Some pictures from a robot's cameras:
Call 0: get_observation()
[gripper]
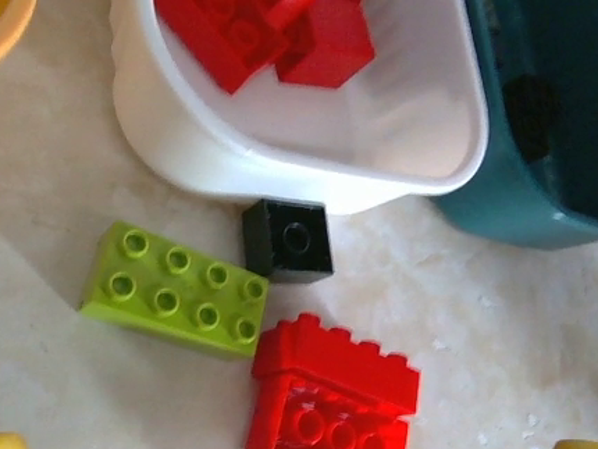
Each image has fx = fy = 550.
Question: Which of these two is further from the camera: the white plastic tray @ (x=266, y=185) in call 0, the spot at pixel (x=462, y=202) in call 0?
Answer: the spot at pixel (x=462, y=202) in call 0

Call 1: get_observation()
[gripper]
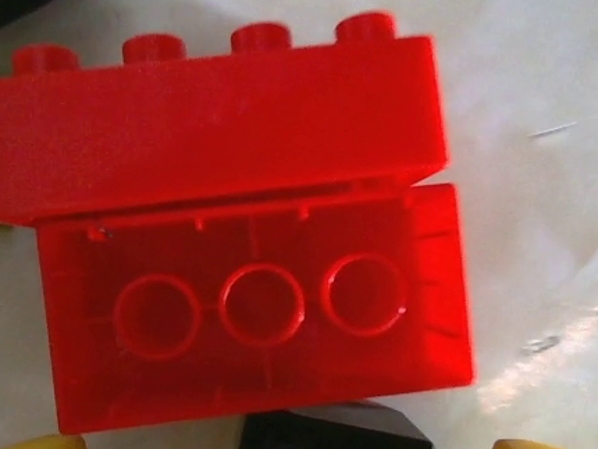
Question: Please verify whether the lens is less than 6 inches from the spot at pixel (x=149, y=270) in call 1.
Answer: yes

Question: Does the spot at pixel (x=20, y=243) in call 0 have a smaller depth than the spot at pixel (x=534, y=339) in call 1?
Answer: no

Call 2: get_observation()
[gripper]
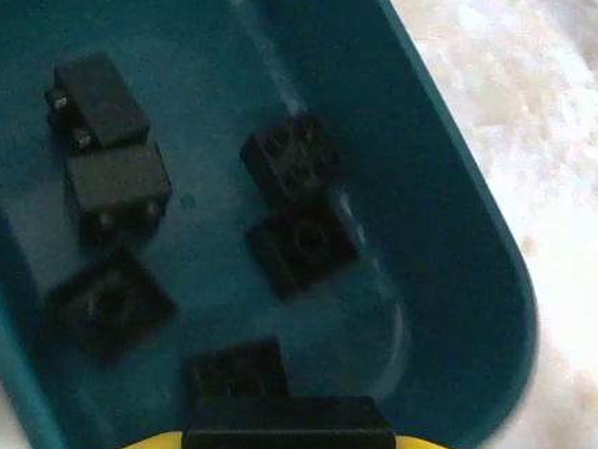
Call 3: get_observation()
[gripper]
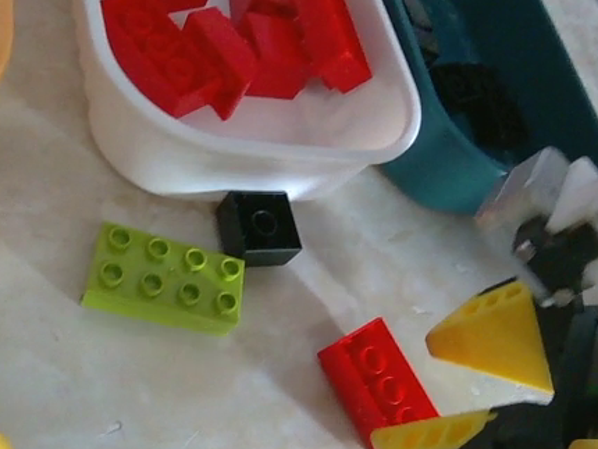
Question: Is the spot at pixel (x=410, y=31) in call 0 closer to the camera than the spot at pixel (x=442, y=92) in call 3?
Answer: yes

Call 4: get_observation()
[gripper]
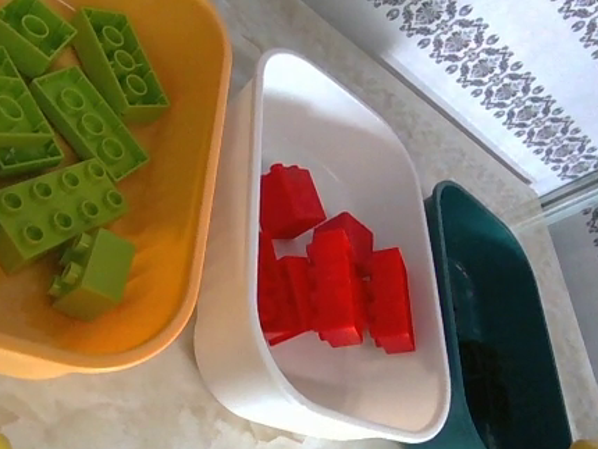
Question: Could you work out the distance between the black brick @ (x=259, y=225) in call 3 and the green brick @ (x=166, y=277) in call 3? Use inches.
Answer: 2 inches

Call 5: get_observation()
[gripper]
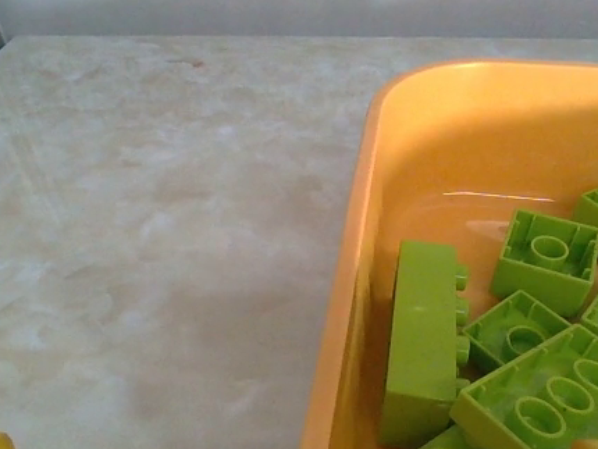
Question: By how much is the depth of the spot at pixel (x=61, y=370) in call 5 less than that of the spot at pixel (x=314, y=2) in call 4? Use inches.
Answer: 16 inches

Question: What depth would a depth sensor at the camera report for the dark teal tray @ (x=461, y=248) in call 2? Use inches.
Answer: 8 inches

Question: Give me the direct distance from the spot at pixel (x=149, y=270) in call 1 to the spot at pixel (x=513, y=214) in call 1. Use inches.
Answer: 3 inches

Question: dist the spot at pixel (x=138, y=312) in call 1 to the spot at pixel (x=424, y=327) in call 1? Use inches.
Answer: 2 inches

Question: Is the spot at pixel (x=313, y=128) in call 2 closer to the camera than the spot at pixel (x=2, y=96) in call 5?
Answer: yes

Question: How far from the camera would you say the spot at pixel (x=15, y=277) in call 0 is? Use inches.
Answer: 7 inches

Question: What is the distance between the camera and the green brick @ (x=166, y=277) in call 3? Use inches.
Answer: 9 inches

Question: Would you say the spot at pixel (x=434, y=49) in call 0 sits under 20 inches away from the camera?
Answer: yes

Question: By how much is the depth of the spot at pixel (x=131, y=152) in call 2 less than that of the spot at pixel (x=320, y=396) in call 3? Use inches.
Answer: 3 inches

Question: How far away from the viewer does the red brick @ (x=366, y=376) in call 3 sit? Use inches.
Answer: 10 inches

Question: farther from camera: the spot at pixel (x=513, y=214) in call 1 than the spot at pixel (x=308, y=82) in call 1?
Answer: yes

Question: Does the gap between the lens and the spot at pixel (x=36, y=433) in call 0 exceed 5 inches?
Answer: yes

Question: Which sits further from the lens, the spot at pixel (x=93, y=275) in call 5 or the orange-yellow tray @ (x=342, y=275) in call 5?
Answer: the spot at pixel (x=93, y=275) in call 5

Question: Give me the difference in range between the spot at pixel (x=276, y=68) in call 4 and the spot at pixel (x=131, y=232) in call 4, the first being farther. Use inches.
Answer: 3 inches

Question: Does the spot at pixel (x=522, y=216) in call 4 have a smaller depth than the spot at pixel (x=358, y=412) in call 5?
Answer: no

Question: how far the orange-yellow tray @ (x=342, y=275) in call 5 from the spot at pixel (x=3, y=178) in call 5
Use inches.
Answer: 9 inches

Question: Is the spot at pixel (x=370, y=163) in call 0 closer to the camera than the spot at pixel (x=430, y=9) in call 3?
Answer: yes

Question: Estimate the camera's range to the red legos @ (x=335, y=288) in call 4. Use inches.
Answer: 13 inches

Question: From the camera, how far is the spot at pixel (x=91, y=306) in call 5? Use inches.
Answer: 9 inches

